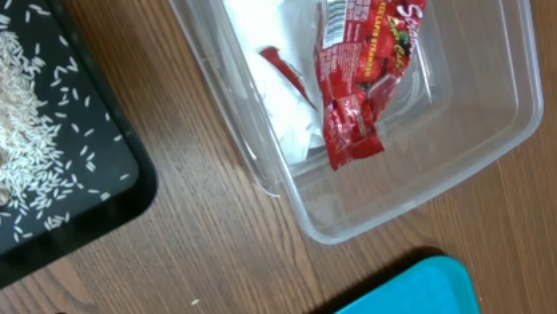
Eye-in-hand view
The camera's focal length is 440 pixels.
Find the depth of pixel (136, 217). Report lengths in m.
0.301 metres.

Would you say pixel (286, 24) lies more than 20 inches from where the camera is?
No.

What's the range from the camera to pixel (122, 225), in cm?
30.8 centimetres.

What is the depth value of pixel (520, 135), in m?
0.282 metres.

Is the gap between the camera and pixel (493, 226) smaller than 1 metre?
Yes.

